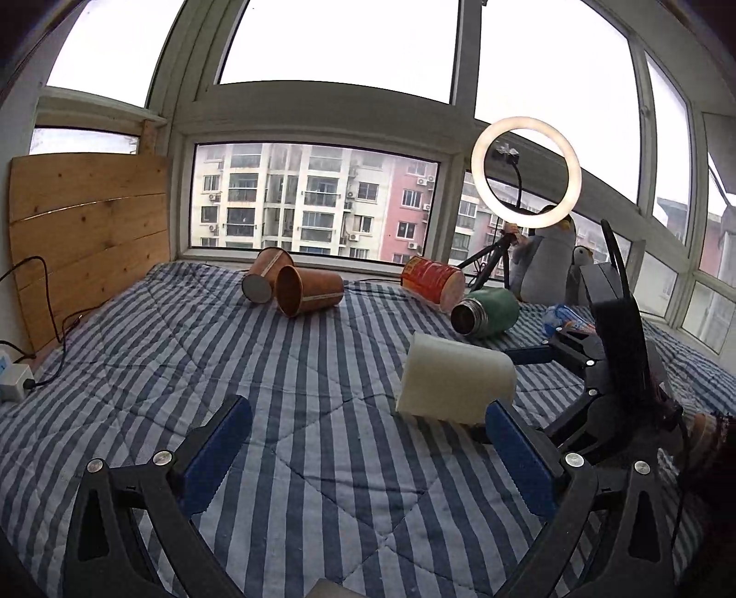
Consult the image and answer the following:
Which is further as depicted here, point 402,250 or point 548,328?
point 402,250

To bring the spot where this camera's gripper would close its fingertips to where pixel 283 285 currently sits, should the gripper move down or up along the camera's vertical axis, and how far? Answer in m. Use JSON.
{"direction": "up", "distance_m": 0.077}

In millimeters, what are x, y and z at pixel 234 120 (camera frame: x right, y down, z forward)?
(-314, -449, 491)

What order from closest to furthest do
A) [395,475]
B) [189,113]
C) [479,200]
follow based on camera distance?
[395,475] < [189,113] < [479,200]

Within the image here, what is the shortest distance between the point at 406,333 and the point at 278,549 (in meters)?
0.324

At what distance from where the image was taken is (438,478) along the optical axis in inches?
7.18

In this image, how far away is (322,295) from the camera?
1.322ft

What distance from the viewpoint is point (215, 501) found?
132 mm

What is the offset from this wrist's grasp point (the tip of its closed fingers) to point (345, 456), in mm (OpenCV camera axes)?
(-18, 71, 62)

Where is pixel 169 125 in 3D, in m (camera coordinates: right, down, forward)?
(-0.491, -0.462, 0.448)

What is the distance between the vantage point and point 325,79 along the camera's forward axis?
496 millimetres

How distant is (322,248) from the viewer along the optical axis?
2.359ft

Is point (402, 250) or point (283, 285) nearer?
point (283, 285)

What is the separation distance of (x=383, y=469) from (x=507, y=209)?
1.964ft

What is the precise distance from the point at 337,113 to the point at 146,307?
0.547 m

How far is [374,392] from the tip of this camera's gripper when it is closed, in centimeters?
14.9

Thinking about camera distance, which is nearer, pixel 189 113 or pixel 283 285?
pixel 283 285

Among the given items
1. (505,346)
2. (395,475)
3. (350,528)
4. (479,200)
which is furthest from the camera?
(479,200)

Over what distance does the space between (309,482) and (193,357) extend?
0.191 m

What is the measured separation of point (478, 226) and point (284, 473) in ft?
2.406

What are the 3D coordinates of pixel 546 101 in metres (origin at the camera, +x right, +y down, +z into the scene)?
(0.543, -0.653, 0.554)

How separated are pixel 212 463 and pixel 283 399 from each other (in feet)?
0.570

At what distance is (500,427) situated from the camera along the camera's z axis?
0.308 ft

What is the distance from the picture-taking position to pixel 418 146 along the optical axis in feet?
1.899

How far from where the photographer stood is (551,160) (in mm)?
573

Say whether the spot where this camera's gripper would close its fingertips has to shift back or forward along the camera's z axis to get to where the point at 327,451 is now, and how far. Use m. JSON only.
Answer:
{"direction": "forward", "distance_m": 0.064}

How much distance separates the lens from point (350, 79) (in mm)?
501
